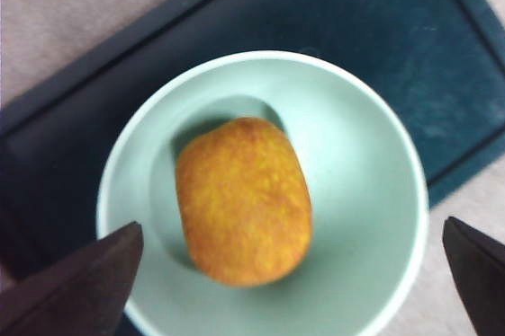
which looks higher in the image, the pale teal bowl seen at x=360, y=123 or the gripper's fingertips the pale teal bowl seen at x=360, y=123
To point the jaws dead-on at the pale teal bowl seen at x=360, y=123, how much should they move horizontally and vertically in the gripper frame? right: 28 millimetres, up: 12 millimetres
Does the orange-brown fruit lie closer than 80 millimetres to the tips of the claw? yes
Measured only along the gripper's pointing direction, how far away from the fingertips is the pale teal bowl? 63 millimetres
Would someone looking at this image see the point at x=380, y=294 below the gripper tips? yes
